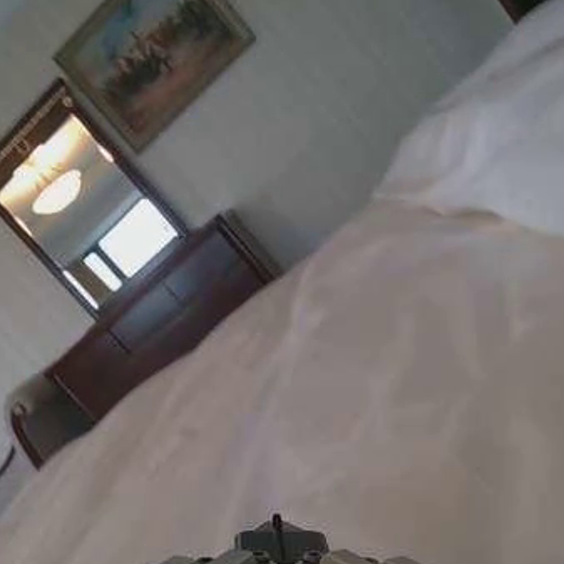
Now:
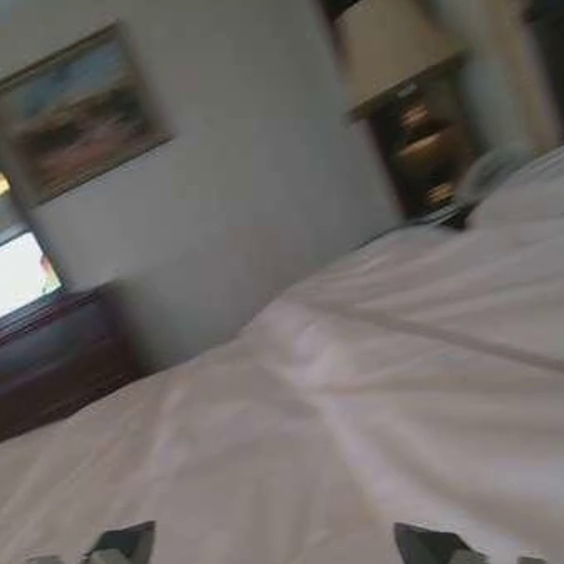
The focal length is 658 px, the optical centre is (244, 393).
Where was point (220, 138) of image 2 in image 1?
[304, 21]
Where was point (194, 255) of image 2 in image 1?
[307, 159]
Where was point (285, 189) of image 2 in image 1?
[389, 57]
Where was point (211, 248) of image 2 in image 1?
[323, 146]
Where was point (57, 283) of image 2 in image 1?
[178, 228]
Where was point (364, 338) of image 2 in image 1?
[526, 84]
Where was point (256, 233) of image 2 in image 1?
[368, 115]
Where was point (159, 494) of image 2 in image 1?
[297, 363]
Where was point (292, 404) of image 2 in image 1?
[443, 226]
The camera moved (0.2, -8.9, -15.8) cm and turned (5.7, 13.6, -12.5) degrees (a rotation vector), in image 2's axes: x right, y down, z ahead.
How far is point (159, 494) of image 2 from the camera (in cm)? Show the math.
In image 1: (297, 363)
Lens distortion: small
Without the rotation = (297, 363) rotated by (-5.7, -13.6, 12.5) degrees = (139, 423)
Shift in y = 423 − 494 = -71 px
Pixels from centre = 423 − 393 = 30 px
Depth = (focal length × move down − pixels from centre × move ahead) ÷ shift = (658 × (-8.9) − 30 × (-15.8)) ÷ (-71) = (-5856.2 − (-474)) ÷ (-71) = -5382.2 ÷ (-71) = 75.8 cm
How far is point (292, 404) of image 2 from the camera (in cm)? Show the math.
In image 1: (443, 226)
Lens distortion: small
Without the rotation = (443, 226) rotated by (-5.7, -13.6, 12.5) degrees = (302, 327)
Shift in y = 327 − 404 = -77 px
Pixels from centre = 327 − 393 = -66 px
Depth = (focal length × move down − pixels from centre × move ahead) ÷ shift = (658 × (-8.9) − (-66) × (-15.8)) ÷ (-77) = (-5856.2 − 1042.8) ÷ (-77) = -6899 ÷ (-77) = 89.6 cm
